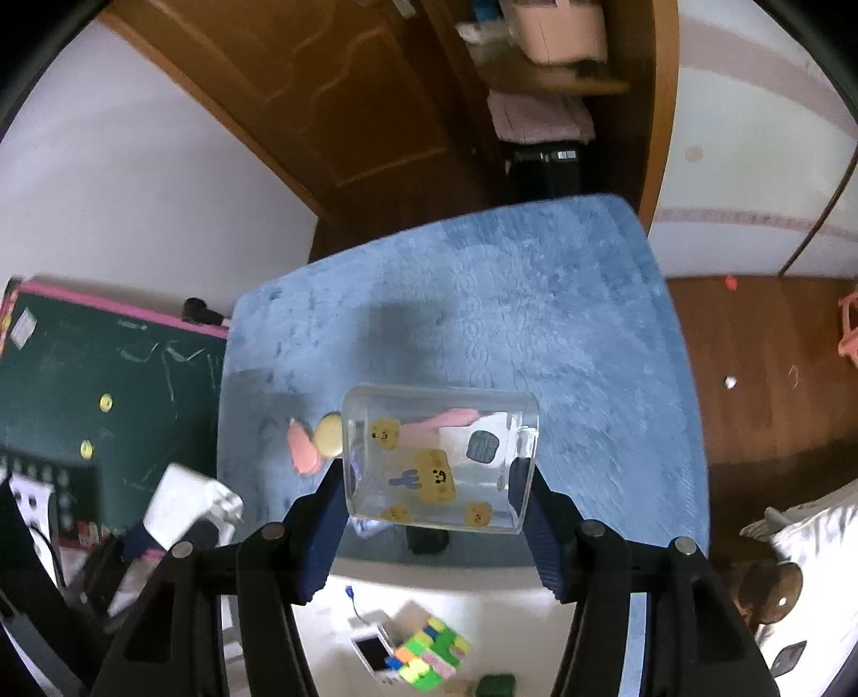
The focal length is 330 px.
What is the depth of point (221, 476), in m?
0.43
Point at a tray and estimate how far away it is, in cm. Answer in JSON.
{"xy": [510, 606], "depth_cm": 25.5}
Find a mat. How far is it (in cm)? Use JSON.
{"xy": [537, 301], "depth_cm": 32.4}
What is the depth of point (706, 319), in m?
0.78
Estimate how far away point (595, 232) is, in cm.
31.7
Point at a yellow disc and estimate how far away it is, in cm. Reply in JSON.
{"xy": [328, 435], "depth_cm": 35.2}
